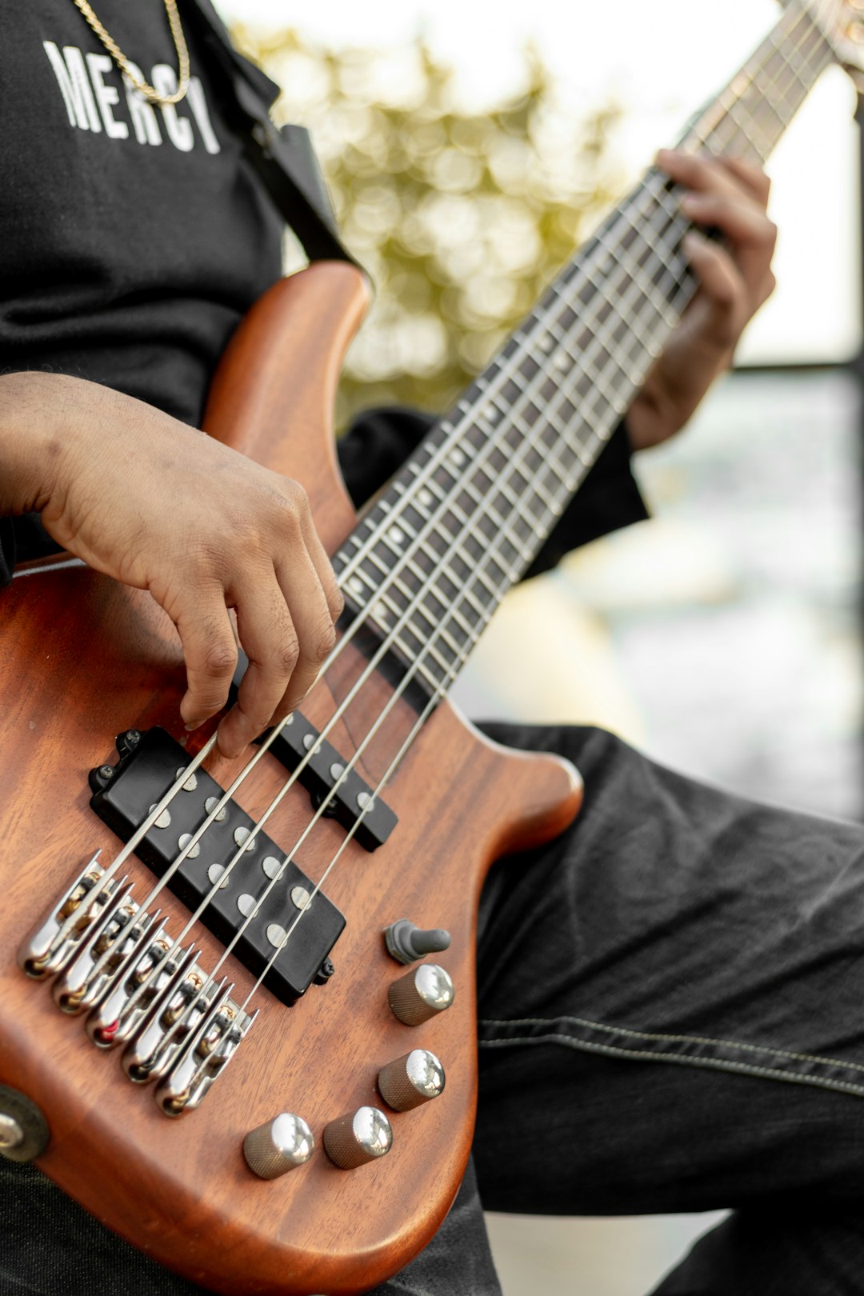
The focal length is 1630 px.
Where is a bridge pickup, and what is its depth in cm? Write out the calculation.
Pixel: (214, 856)
Endpoints: (118, 739), (320, 970)
Size in pixels = sqrt((320 - 118)^2 + (970 - 739)^2) = 307 px
Real size ≈ 11.0 cm
Distance from the camera = focal length * real size / size in pixels = 1630 * 11.0 / 307 = 58.4 cm
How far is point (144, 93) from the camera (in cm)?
76.3
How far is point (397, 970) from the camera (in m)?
0.630
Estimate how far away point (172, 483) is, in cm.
56.8
